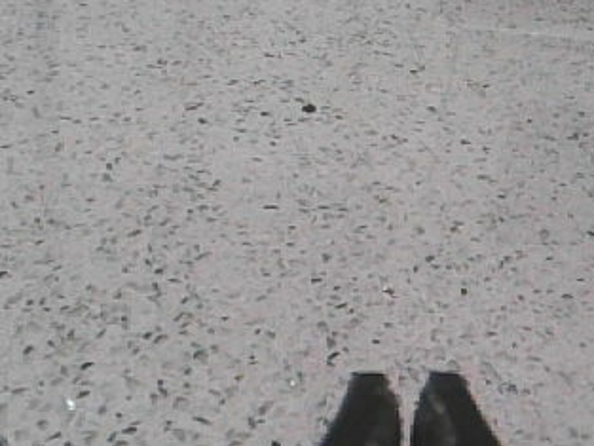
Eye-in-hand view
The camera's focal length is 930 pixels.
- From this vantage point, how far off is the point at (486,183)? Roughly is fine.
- 24 cm.
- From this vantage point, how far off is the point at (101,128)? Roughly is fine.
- 25 cm.
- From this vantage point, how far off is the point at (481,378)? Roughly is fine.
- 19 cm.
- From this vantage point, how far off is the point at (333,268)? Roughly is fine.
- 21 cm.
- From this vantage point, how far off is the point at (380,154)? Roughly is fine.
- 25 cm.
